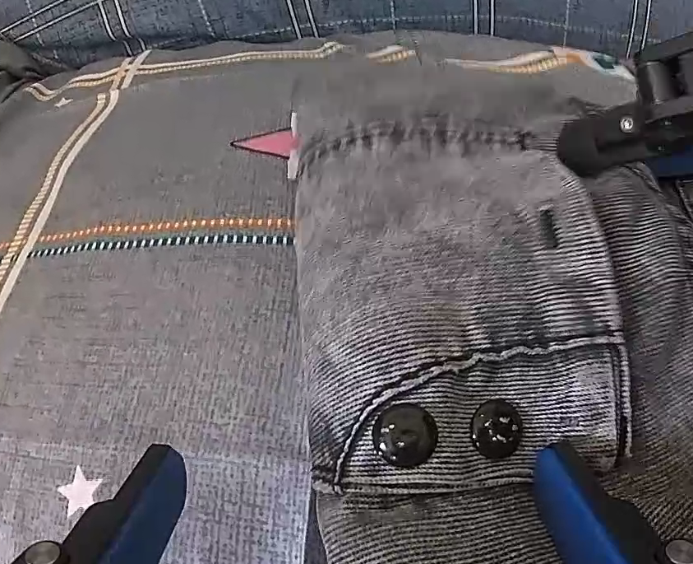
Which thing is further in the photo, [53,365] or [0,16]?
[0,16]

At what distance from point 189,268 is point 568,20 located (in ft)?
1.259

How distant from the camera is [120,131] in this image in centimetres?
26.5

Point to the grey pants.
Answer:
(488, 376)

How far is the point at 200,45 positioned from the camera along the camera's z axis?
380 mm

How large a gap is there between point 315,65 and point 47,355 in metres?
0.243

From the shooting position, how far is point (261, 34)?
381 mm

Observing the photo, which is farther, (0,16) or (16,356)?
(0,16)

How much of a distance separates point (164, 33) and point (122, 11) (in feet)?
0.141

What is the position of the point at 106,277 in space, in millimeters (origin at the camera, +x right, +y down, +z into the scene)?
(-92, -2, 179)

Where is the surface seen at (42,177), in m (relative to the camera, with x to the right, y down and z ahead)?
(-0.167, -0.059, 0.240)

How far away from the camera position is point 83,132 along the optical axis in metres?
0.271

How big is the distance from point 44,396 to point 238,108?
0.188m

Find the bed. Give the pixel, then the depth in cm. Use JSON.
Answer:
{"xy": [94, 327], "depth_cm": 16.3}

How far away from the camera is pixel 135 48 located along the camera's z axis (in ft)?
1.226

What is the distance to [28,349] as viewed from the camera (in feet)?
0.517

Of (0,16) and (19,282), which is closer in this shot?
(19,282)

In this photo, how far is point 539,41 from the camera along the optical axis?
1.266ft

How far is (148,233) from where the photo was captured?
0.196 meters
